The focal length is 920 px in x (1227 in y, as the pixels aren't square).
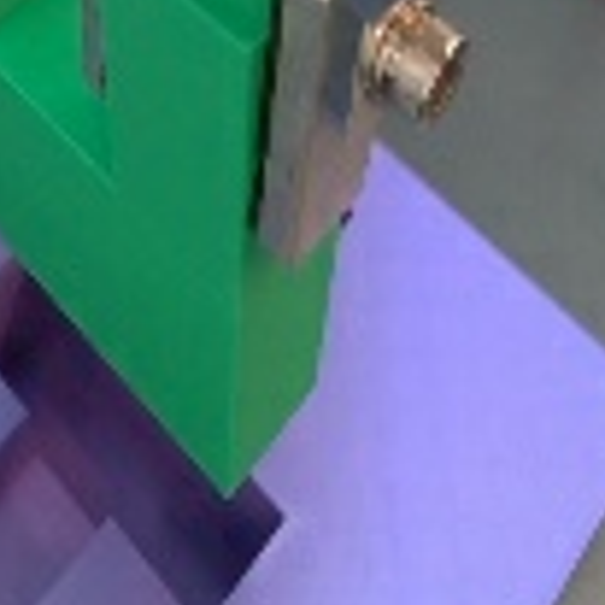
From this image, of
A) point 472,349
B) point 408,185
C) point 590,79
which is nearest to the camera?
point 472,349

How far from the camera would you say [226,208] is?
14.0 cm

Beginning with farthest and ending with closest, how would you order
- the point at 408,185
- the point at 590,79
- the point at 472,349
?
the point at 590,79 > the point at 408,185 > the point at 472,349

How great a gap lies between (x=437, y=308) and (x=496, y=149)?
11.8 centimetres

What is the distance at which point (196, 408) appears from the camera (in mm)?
185

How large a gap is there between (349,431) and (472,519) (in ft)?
0.12

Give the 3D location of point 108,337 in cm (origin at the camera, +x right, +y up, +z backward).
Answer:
(-4.3, -0.6, -19.9)

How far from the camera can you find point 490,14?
0.42m

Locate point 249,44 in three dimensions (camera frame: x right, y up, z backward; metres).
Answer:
(-0.007, 0.025, -0.119)

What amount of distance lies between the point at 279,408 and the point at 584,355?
0.13 m

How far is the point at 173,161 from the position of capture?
14.4 cm

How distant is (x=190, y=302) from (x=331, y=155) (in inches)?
1.76

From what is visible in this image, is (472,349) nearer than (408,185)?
Yes

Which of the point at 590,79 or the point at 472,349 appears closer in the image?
the point at 472,349

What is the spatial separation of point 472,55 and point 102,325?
25.6cm

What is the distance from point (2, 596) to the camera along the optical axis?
25.4cm

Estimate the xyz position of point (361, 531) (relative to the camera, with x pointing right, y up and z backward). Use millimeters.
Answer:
(15, -47, -257)

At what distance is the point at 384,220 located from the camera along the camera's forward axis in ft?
0.99

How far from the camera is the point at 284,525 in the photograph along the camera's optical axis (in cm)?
25.4

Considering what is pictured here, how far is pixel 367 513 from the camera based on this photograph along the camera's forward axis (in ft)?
0.85

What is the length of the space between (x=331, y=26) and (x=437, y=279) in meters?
0.19

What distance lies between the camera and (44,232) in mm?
197
